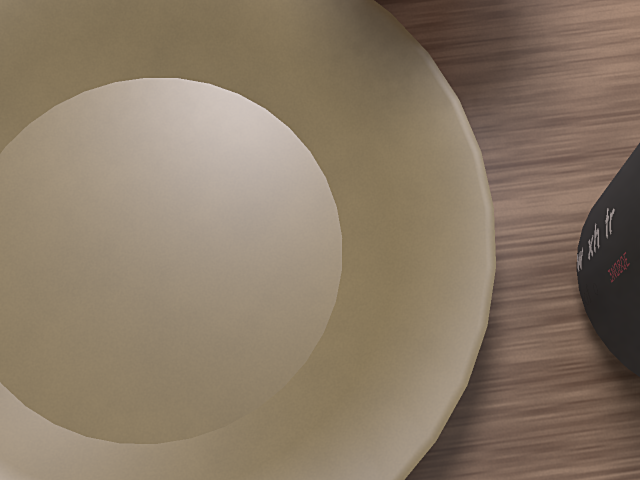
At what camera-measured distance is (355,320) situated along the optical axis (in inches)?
12.98

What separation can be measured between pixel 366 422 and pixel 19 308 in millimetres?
114

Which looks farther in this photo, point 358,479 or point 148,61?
point 148,61

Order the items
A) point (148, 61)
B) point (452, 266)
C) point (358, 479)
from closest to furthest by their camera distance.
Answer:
point (358, 479) < point (452, 266) < point (148, 61)

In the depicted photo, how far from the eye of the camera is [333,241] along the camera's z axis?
34.1 centimetres

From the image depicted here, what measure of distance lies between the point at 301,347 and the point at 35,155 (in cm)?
10.8

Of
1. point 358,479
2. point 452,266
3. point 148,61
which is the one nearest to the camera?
point 358,479

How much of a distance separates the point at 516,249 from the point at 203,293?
101 millimetres

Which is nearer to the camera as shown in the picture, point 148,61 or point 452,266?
point 452,266

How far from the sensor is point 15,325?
0.332 m

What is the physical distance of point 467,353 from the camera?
0.310 metres

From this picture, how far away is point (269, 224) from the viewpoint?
0.342 metres

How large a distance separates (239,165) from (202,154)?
13 millimetres

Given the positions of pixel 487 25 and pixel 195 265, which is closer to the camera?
pixel 195 265

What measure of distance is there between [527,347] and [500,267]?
0.089 feet

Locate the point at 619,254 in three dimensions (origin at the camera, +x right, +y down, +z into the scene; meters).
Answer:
(0.082, 0.004, 0.291)

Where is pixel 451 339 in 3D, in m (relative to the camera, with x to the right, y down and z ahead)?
(0.039, 0.029, 0.314)

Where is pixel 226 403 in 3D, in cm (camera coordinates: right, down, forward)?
(-2.8, 5.0, 32.5)

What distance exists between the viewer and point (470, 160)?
12.95 inches

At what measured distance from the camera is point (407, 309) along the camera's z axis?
32.5 cm

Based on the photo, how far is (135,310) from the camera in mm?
333

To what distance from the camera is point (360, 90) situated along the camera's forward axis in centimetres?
34.6

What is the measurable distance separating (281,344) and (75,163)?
3.56 inches
